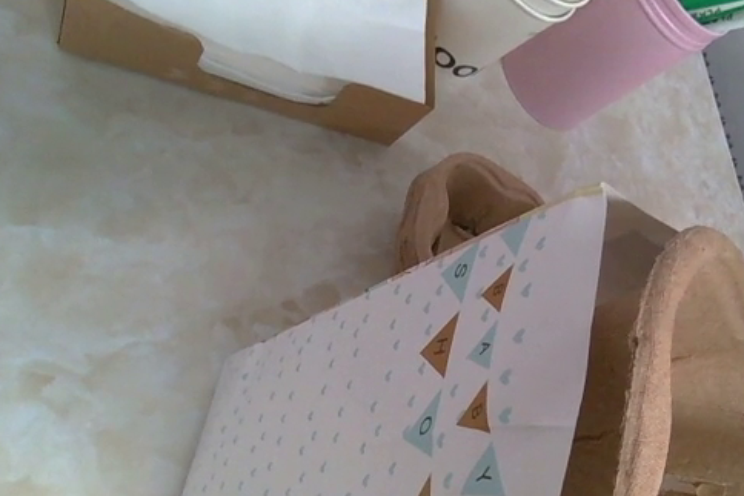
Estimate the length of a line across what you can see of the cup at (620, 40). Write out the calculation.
Real span ~ 15.3 cm
Edges: (526, 111), (675, 0)
Span in pixels = sqrt((675 - 526)**2 + (111 - 0)**2) = 186 px
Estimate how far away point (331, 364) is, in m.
0.21
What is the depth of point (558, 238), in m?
0.13
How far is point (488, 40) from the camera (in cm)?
42.7
